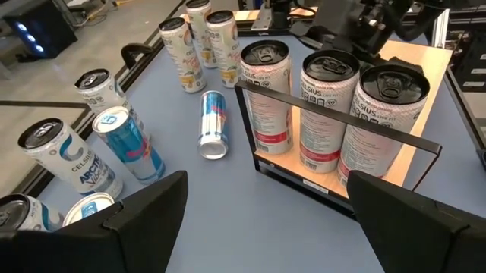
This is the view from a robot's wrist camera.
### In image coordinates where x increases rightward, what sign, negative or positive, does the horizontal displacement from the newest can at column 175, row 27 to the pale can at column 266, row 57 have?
Positive.

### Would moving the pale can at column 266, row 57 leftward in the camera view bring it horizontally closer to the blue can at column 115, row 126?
Yes.

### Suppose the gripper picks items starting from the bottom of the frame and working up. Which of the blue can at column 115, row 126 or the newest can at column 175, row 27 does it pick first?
The blue can.

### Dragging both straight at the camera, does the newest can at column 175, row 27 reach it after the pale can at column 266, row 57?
Yes.

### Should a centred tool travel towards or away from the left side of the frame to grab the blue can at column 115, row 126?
Towards.

